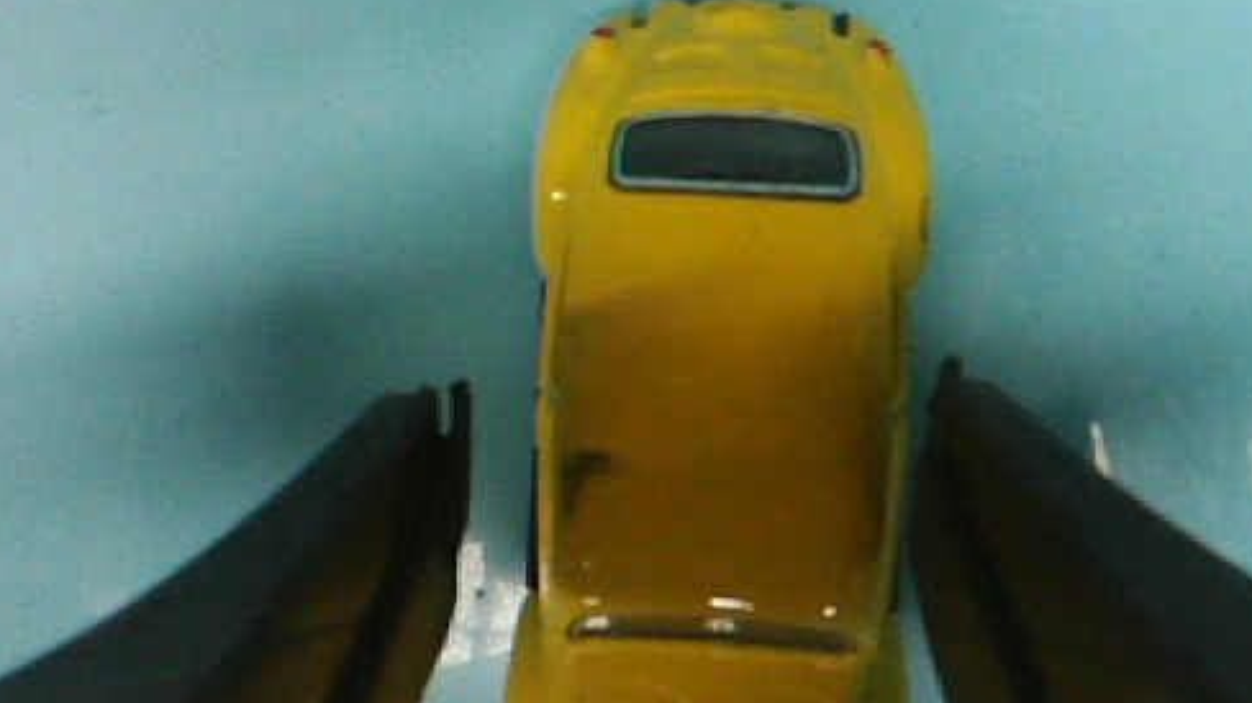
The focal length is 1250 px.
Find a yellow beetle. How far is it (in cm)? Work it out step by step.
Position in the image: (709, 670)
Endpoints: (536, 419), (908, 433)
Size in pixels = sqrt((908 - 536)^2 + (433 - 419)^2) = 372 px
Physical size: about 3.9 cm
Distance = focal length * physical size / size in pixels = 1250 * 3.9 / 372 = 13.1 cm
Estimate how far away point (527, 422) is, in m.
0.169
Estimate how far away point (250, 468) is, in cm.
17.0
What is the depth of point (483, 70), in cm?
17.1
